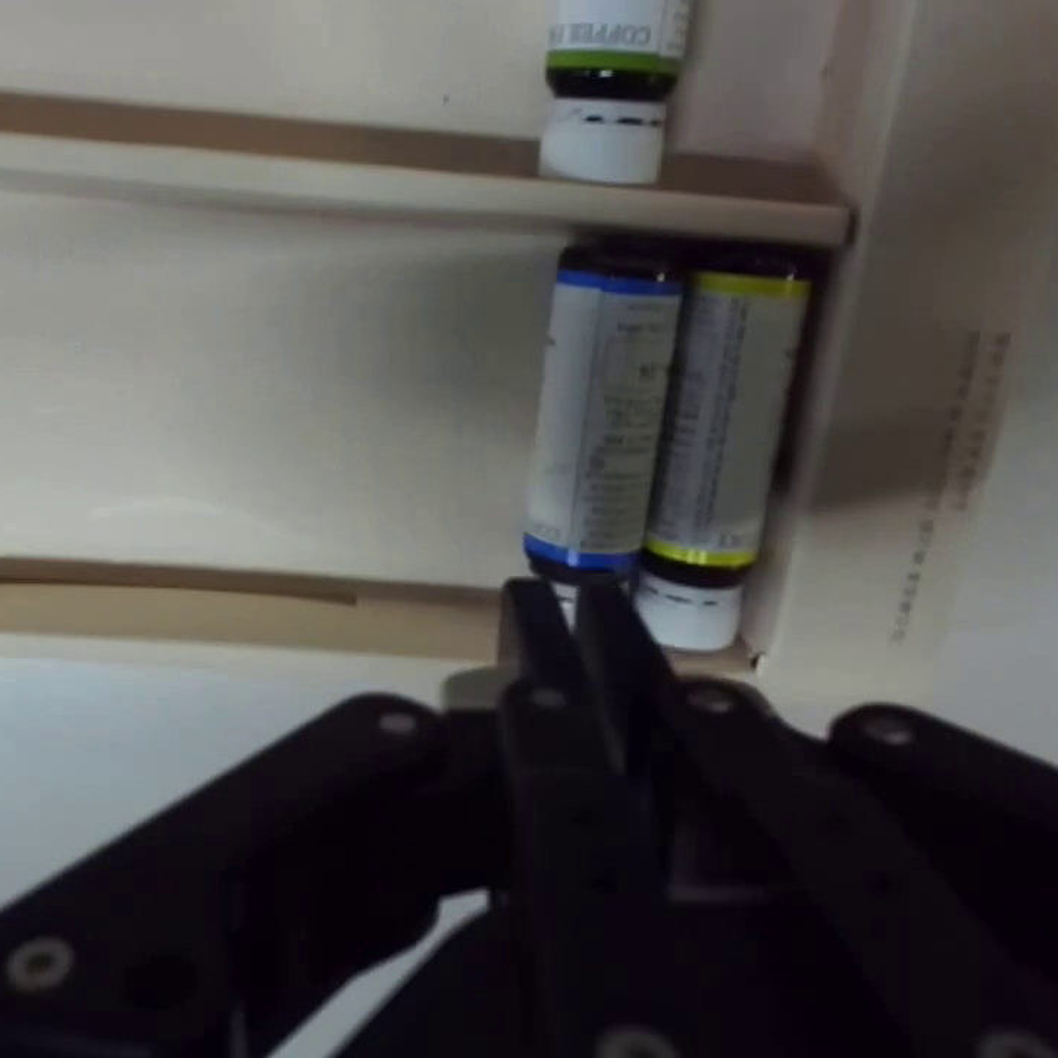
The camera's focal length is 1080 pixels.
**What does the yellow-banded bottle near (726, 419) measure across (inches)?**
0.8in

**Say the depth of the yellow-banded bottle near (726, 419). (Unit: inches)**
7.9in

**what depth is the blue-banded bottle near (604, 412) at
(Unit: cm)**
19.7cm

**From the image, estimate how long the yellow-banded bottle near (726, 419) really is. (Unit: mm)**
75mm

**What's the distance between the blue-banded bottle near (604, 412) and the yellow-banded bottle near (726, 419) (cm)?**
2.4cm

